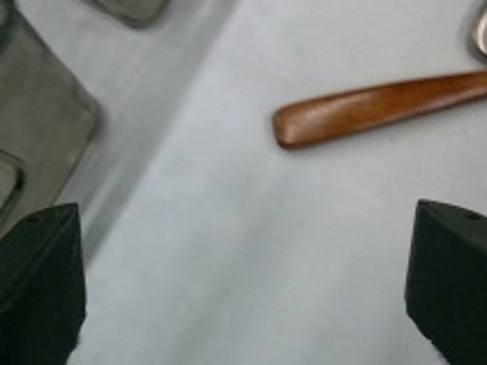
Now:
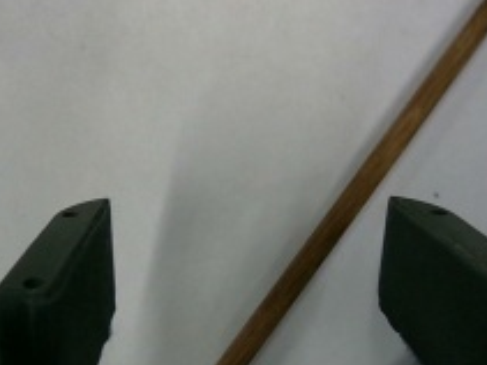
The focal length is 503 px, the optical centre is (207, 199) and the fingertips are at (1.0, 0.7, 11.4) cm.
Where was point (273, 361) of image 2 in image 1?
out of view
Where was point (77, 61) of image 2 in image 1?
[295, 233]
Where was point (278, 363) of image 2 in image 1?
out of view
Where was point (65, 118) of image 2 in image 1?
[273, 271]
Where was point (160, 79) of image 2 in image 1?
[352, 264]
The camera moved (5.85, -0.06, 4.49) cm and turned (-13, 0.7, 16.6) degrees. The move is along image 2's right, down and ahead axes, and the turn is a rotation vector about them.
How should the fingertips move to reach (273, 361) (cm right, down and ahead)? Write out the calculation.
Match in image 1: out of view, so can't triangulate
Estimated depth ≈ 13.2 cm
Right of the camera = (x - centre x) × depth / focal length = (273 - 207) × 13.2 / 503 = 1.7 cm
Down from the camera = (y - centre y) × depth / focal length = (361 - 199) × 13.2 / 503 = 4.3 cm
Offset = (right, down, depth) - fingertips = (1.7, 4.3, 13.2) - (1.0, 0.7, 11.4) = (0.7, 3.6, 1.8) cm
Between the fingers? no
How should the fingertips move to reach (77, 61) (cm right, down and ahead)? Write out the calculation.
Match in image 1: (295, 233)
Lens distortion: small
Without the rotation = (295, 233) rotated by (13, -0.7, -16.6) degrees = (280, 94)
Shift in x = 280 - 77 = 203 px
Pixels from centre = 280 - 207 = 73 px
Depth = (focal length × move right - pixels from centre × move ahead) / shift = (503 × 5.85 - 73 × 4.49) / 203 = (2942.55 - 327.77) / 203 = 2614.78 / 203 = 12.9 cm
Right of the camera = (x - centre x) × depth / focal length = (77 - 207) × 12.9 / 503 = -3.3 cm
Down from the camera = (y - centre y) × depth / focal length = (61 - 199) × 12.9 / 503 = -3.5 cm
Offset = (right, down, depth) - fingertips = (-3.3, -3.5, 12.9) - (1.0, 0.7, 11.4) = (-4.3, -4.2, 1.5) cm
Between the fingers? no
